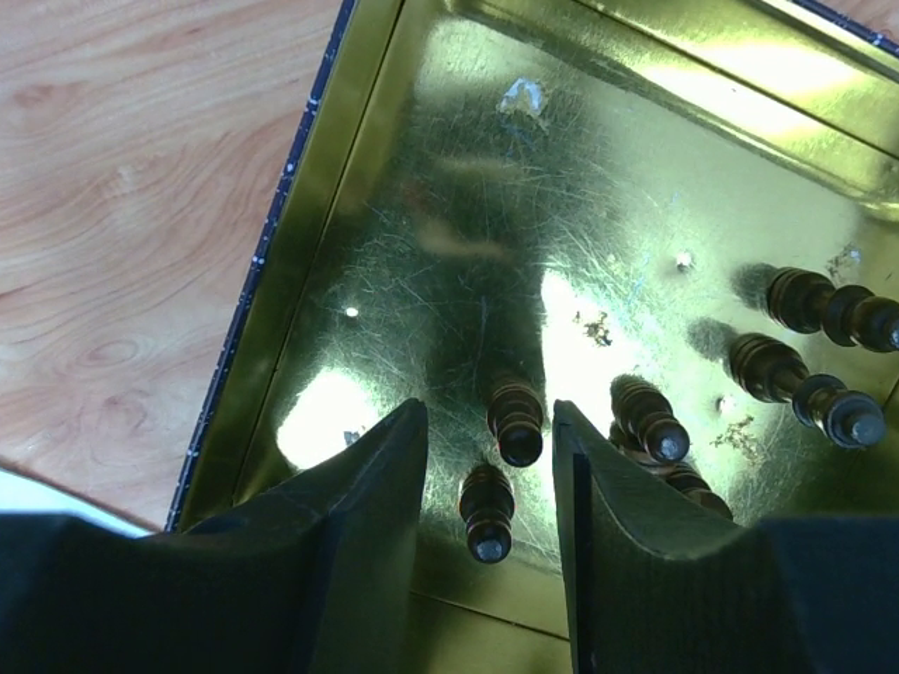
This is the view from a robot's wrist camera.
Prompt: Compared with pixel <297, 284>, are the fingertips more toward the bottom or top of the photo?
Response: The fingertips are nearer the bottom of the photo than pixel <297, 284>.

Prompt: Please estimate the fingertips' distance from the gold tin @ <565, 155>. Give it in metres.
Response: Around 0.071 m to the gold tin.

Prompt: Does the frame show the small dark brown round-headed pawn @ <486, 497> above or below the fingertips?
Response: The small dark brown round-headed pawn @ <486, 497> appears below the fingertips in the frame.

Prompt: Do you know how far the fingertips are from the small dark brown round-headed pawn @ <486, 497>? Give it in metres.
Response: The small dark brown round-headed pawn @ <486, 497> is 0.029 m away.

